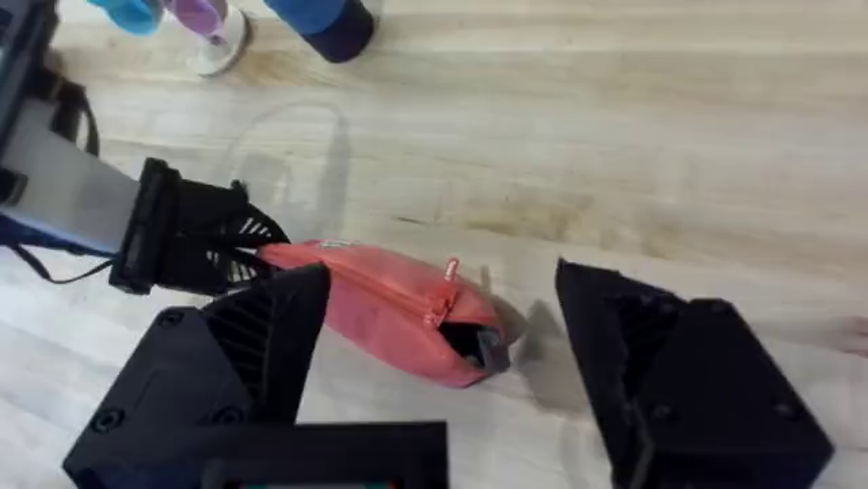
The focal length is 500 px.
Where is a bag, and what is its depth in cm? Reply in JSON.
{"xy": [408, 310], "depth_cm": 37.8}
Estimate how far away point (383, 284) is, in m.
0.394
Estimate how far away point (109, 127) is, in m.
0.698
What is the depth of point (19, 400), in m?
0.643
